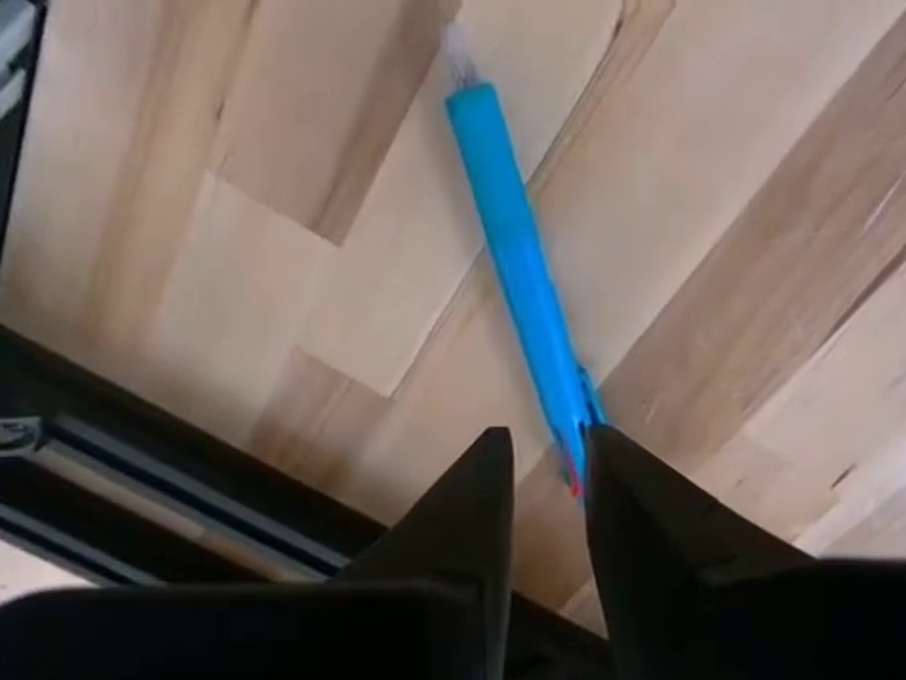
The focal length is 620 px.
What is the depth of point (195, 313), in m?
0.194
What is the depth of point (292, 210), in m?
0.175
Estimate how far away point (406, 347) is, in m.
0.191
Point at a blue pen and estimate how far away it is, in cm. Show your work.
Pixel: (512, 267)
Opposite edges: (495, 270), (544, 254)
Size in the image = √((544 - 495)² + (270 - 254)²) = 52 px
Real size ≈ 1.4 cm
Distance from the camera = focal length · real size / size in the image = 620 · 1.4 / 52 = 16.7 cm
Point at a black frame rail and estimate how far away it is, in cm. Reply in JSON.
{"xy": [151, 484], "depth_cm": 20.3}
